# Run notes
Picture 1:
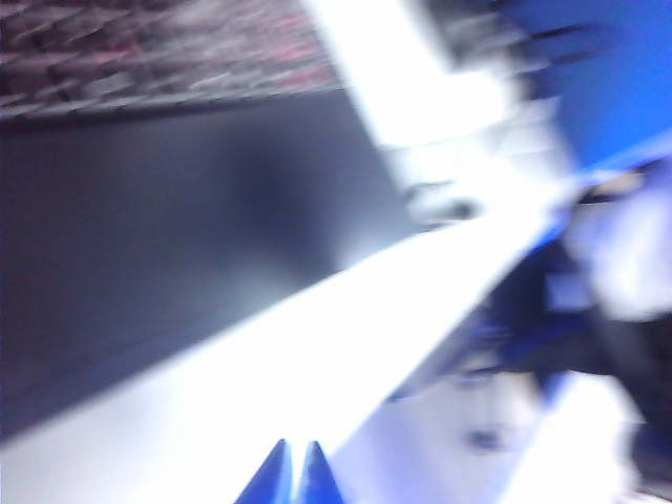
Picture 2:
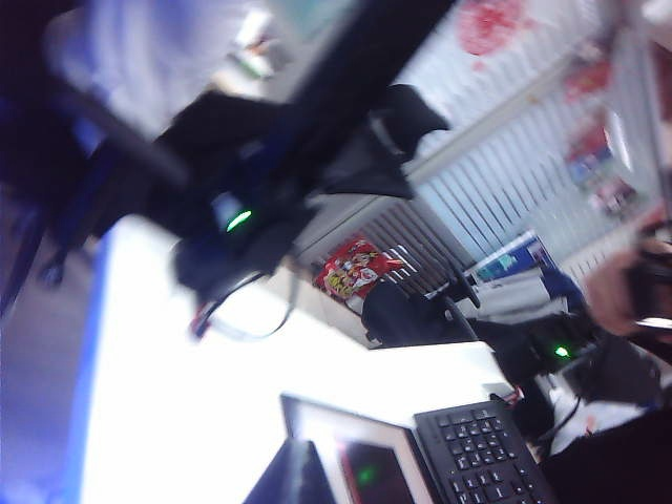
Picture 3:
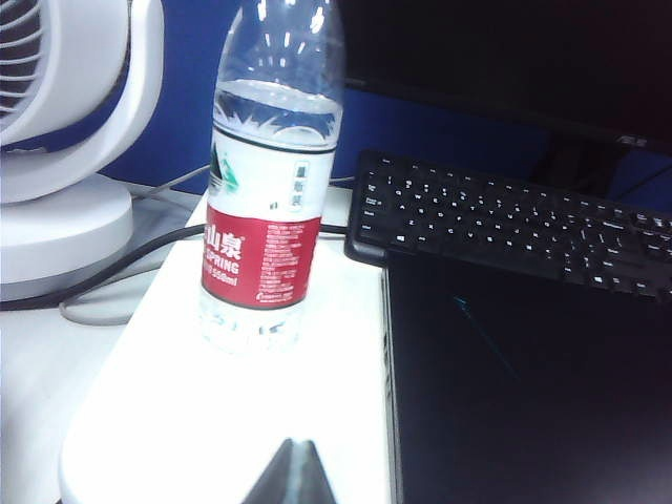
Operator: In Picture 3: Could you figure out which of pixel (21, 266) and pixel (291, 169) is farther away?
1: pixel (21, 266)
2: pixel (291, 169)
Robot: 1
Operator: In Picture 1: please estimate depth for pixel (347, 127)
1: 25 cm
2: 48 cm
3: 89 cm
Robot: 1
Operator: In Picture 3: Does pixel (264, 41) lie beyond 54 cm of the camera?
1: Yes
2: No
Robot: 2
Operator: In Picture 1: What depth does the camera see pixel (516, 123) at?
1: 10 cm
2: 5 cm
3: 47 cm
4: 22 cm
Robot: 3
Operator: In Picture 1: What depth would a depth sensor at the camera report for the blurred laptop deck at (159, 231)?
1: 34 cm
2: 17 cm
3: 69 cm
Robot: 2
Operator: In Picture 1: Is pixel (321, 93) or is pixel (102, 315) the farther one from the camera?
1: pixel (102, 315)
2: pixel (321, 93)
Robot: 2
